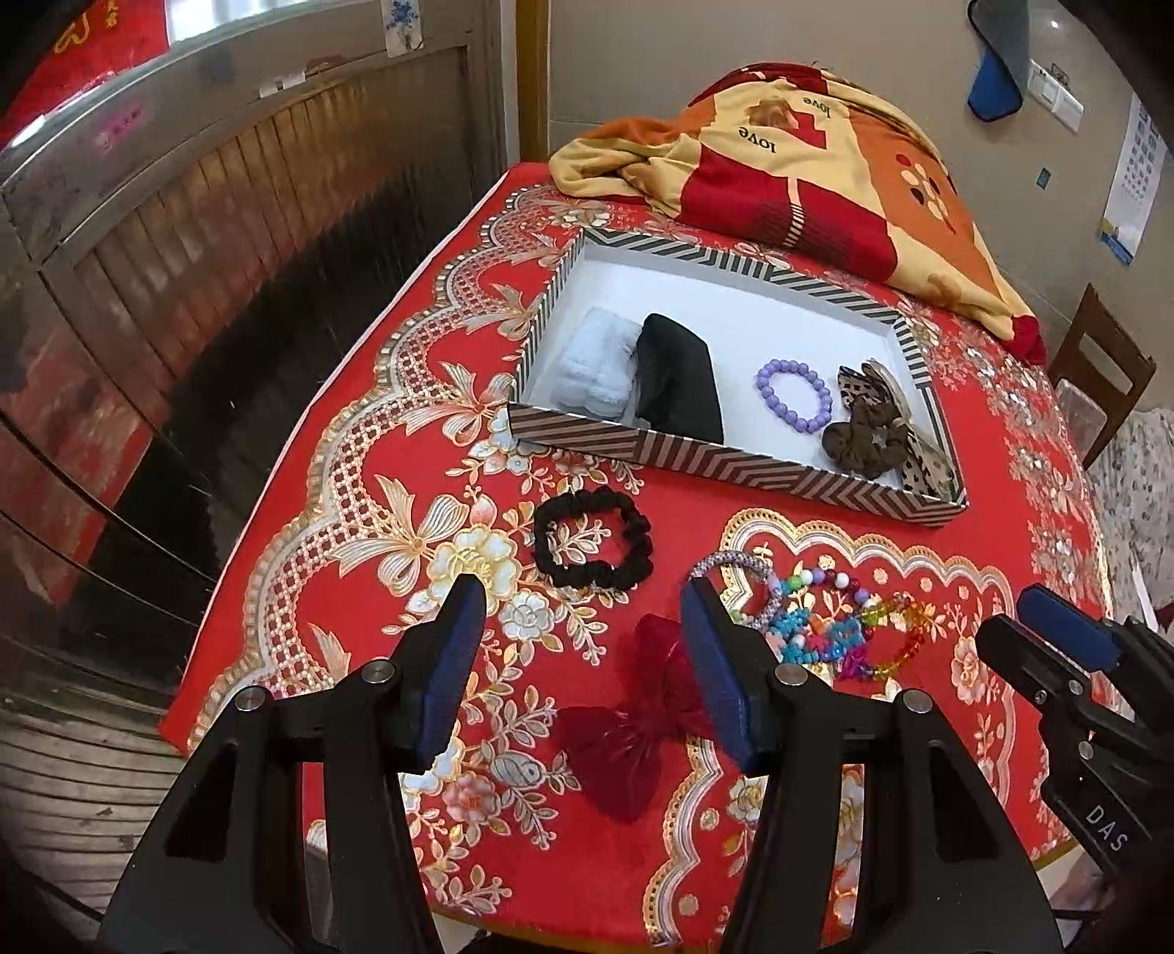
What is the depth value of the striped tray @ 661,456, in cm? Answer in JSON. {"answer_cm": 26.4}
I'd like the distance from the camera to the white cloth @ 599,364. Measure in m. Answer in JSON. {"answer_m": 0.269}
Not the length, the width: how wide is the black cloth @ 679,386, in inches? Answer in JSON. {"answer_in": 2.0}
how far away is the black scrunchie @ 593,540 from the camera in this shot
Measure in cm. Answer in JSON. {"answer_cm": 25.3}
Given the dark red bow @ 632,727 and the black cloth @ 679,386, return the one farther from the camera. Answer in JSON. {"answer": "black cloth"}
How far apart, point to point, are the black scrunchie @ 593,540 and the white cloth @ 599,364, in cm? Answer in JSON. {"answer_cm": 10.5}
